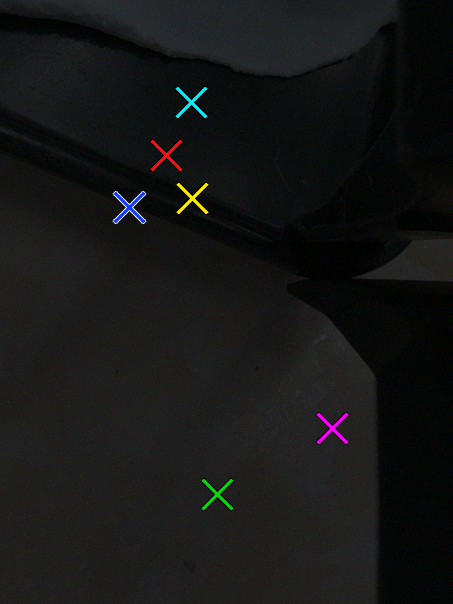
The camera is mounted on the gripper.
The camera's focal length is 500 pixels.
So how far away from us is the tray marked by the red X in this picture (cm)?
14.2

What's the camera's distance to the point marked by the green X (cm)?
14.5

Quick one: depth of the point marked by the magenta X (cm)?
15.8

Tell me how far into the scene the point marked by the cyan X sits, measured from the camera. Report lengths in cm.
14.5

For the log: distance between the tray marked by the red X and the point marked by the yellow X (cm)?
1.5

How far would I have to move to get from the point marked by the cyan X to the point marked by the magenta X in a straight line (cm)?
10.9

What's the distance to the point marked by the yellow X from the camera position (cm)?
14.4

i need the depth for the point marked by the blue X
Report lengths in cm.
13.8

